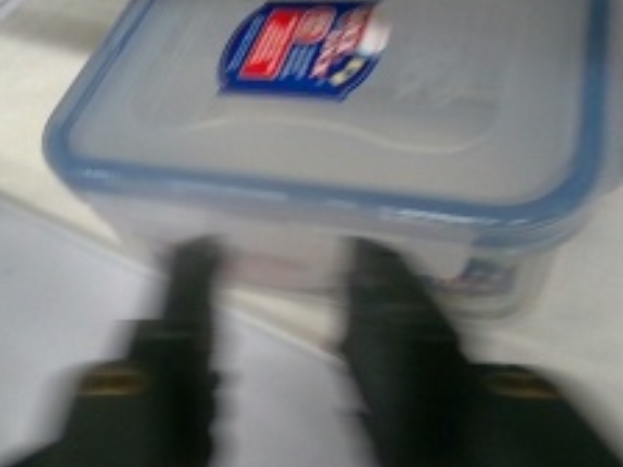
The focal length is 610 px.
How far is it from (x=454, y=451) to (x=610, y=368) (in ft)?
0.274

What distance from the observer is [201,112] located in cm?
14.2

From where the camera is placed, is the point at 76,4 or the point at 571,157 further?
the point at 76,4

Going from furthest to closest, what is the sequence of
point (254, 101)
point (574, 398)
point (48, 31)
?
point (48, 31) → point (254, 101) → point (574, 398)

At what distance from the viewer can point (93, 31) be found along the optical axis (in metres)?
0.264

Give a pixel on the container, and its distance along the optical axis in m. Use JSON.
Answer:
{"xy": [357, 82], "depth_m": 0.138}

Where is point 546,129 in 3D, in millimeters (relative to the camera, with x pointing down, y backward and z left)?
(-19, -122, -43)

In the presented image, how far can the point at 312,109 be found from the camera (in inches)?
5.35

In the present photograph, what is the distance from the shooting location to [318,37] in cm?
14.9

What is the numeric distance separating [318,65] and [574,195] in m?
0.063

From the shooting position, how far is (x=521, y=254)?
0.396ft

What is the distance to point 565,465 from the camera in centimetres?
6.4

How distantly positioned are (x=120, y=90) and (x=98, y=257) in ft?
0.231

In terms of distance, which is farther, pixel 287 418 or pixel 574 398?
pixel 287 418

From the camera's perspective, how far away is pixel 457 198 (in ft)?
0.385

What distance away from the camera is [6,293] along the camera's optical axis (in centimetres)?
19.6

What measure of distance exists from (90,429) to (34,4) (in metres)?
0.287

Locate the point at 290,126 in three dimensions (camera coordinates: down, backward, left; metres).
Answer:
(-0.023, -0.134, 0.005)
